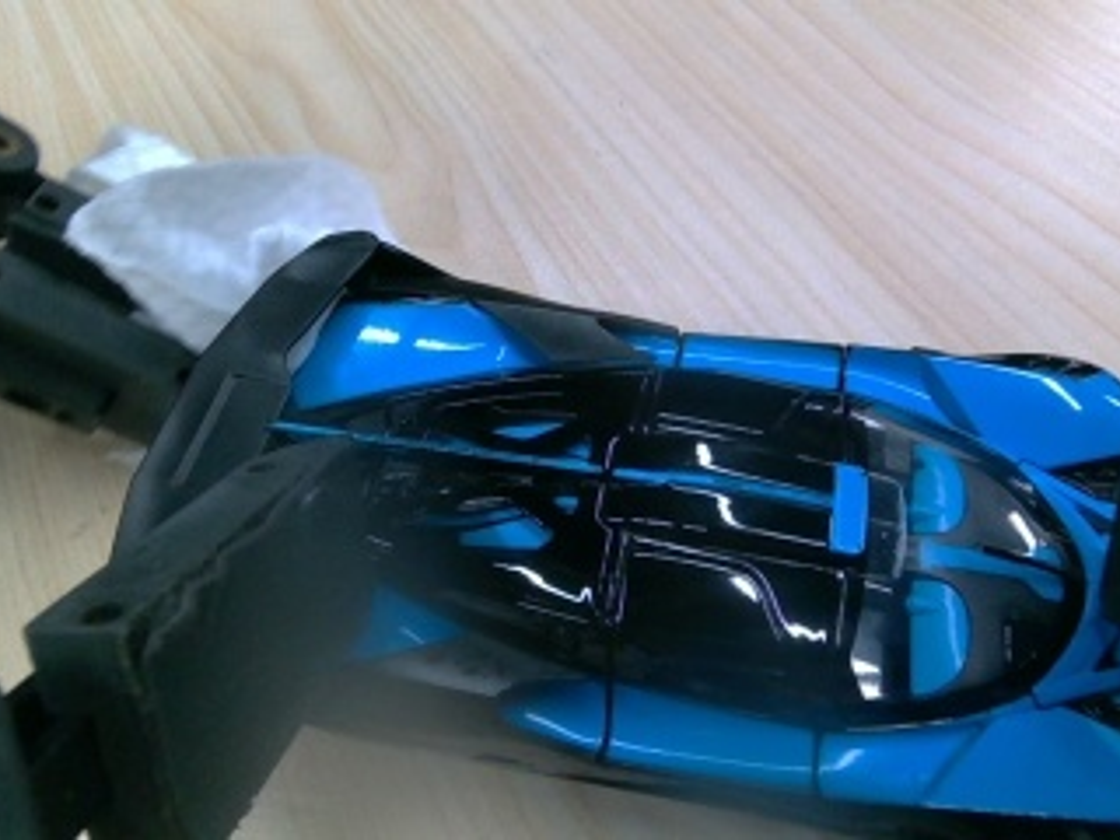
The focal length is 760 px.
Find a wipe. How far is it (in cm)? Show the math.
Pixel: (204, 229)
Edges: (124, 283), (342, 164)
Span in the image = √((342 − 124)² + (283 − 164)²) = 248 px
Actual span ≈ 3.4 cm
Distance = focal length × actual span ÷ span in the image = 760 × 3.4 ÷ 248 = 10.4 cm
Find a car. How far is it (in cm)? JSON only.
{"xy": [712, 565], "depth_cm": 8.8}
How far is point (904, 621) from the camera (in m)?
0.092
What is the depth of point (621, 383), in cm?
10.3
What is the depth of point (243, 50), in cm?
19.9
